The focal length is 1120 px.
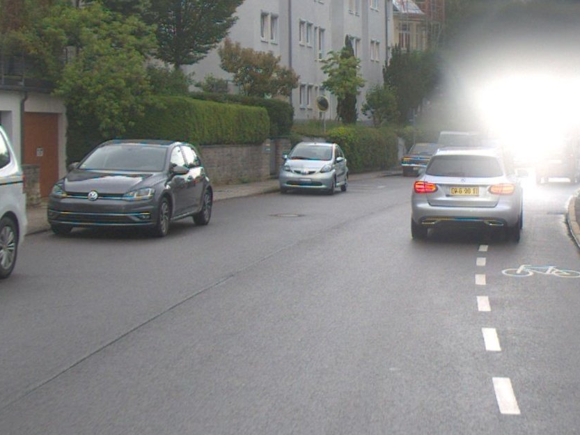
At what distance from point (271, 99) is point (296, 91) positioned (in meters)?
9.99

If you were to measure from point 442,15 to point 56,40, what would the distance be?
51.3m

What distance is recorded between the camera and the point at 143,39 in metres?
31.1

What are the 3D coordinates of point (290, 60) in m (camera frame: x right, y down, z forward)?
(-0.01, -6.73, 50.83)

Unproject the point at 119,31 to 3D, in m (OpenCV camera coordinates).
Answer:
(-4.70, -4.93, 31.69)

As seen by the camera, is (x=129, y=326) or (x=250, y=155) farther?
(x=250, y=155)

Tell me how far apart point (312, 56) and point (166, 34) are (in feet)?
63.4

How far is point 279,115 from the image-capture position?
137 feet

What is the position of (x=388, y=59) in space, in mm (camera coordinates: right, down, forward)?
(6066, -9312, 68994)

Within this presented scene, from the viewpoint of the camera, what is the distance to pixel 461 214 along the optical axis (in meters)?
16.8

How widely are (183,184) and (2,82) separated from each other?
1066 centimetres

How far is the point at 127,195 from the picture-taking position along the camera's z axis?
689 inches

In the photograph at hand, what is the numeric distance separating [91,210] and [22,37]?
12.1 meters

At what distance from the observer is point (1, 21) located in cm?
2919

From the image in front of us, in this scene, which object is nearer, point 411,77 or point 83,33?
point 83,33

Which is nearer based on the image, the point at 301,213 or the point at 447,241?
the point at 447,241

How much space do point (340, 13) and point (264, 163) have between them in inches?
899

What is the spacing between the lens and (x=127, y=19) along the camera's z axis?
32015 mm

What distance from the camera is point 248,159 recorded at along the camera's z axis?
1481 inches

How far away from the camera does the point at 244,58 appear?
140 feet

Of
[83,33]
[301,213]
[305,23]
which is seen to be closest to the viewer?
[301,213]

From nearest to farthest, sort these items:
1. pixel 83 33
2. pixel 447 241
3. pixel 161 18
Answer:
pixel 447 241, pixel 83 33, pixel 161 18

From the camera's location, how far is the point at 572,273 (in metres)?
13.3
